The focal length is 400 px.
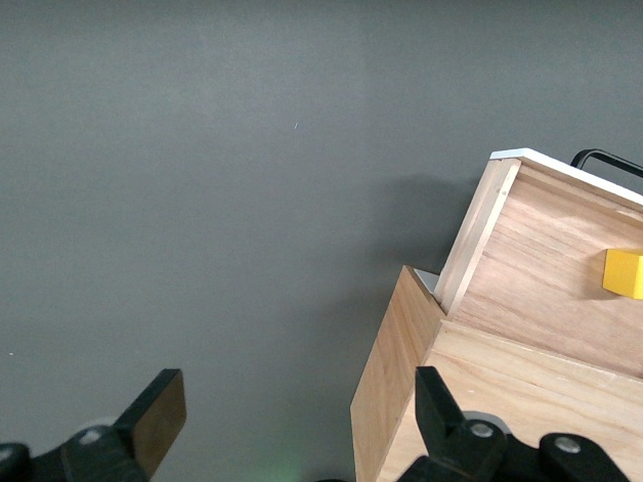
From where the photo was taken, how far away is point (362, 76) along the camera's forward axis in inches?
21.16

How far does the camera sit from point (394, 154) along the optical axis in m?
0.560

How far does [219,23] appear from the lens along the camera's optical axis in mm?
527

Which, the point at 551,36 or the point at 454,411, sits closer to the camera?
the point at 454,411

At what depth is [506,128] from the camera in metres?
0.548

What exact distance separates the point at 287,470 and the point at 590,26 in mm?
816

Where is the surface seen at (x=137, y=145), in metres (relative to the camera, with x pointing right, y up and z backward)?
(-0.261, 0.135, -0.565)

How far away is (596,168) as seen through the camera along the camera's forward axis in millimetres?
555

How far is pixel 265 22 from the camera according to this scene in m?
0.525

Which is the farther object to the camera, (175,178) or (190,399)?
(190,399)

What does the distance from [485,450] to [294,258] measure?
0.508 m

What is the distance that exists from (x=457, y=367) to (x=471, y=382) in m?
0.023

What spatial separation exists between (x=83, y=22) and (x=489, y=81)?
1.808ft

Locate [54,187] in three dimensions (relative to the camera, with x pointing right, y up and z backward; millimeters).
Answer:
(-390, 78, -580)

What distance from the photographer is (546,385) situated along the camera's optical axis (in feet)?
1.310

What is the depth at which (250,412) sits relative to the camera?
2.161 ft

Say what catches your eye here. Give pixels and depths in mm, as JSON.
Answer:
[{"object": "block", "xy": [629, 273], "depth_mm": 430}]

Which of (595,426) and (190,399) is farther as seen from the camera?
(190,399)
